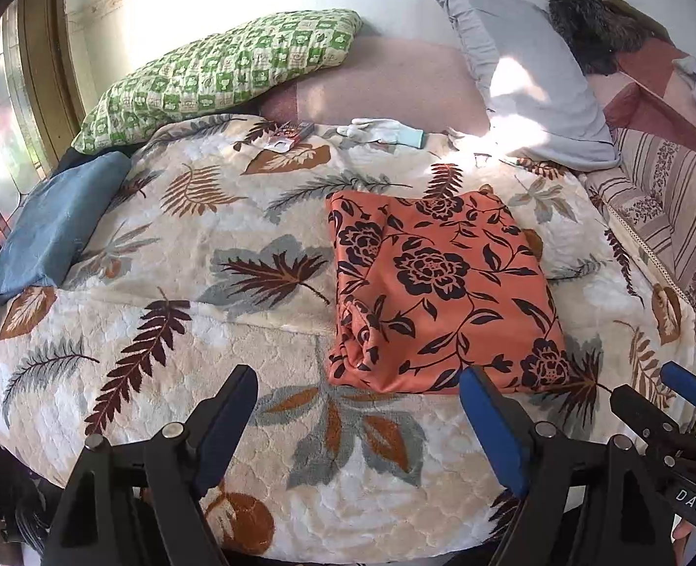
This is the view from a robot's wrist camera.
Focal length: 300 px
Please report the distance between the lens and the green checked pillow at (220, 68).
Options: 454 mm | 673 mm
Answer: 454 mm
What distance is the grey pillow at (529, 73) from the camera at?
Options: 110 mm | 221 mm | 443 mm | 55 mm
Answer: 443 mm
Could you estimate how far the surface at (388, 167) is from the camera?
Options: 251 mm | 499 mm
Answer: 499 mm
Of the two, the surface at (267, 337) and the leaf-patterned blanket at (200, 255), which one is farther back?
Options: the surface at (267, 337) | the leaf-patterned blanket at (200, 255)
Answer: the leaf-patterned blanket at (200, 255)
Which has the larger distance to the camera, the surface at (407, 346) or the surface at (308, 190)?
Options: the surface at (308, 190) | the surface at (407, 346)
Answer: the surface at (308, 190)
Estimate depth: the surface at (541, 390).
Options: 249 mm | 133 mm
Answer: 249 mm
